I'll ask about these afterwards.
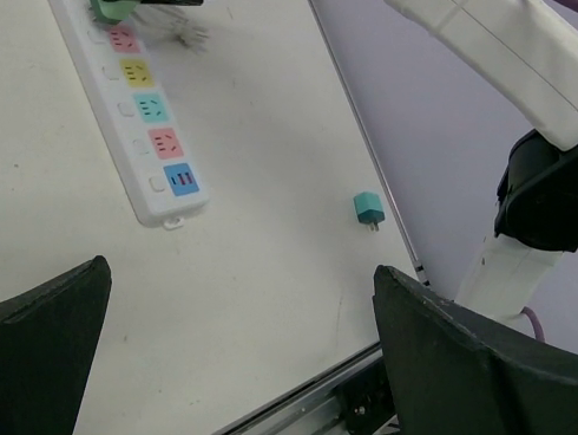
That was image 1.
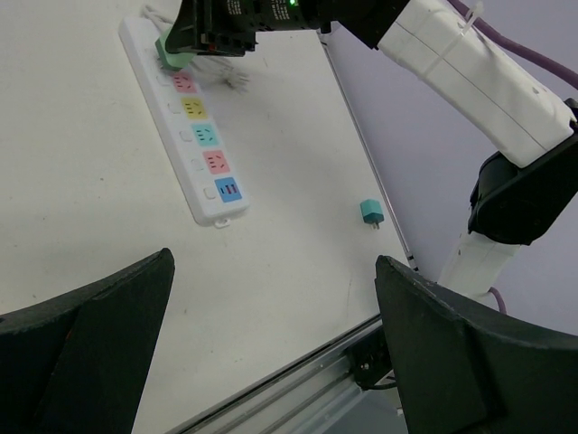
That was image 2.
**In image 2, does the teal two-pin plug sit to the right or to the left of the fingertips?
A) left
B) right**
A)

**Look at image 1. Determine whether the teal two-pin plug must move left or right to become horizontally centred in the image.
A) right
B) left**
A)

